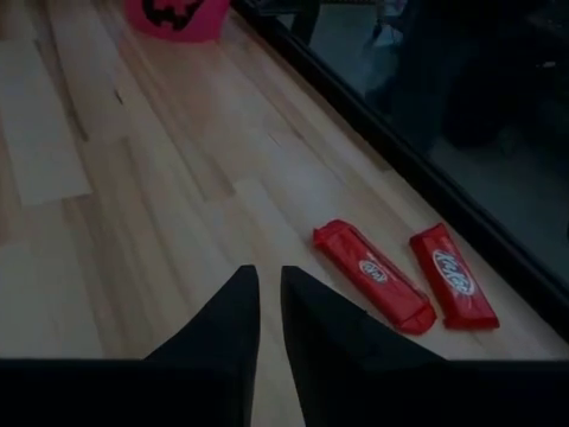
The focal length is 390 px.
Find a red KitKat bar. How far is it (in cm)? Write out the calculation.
Position in the image: (460, 295)
Endpoints: (425, 230), (474, 329)
Span in the image = √((474 − 425)² + (329 − 230)²) = 110 px
True span ≈ 7.3 cm
Depth = focal length × true span / span in the image = 390 × 7.3 / 110 = 25.9 cm
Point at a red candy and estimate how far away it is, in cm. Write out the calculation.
Position in the image: (400, 300)
Endpoints: (324, 225), (428, 329)
Span in the image = √((428 − 324)² + (329 − 225)²) = 147 px
True span ≈ 9.1 cm
Depth = focal length × true span / span in the image = 390 × 9.1 / 147 = 24.1 cm
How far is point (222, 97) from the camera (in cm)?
36.2
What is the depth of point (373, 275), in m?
0.246
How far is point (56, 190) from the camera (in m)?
0.250
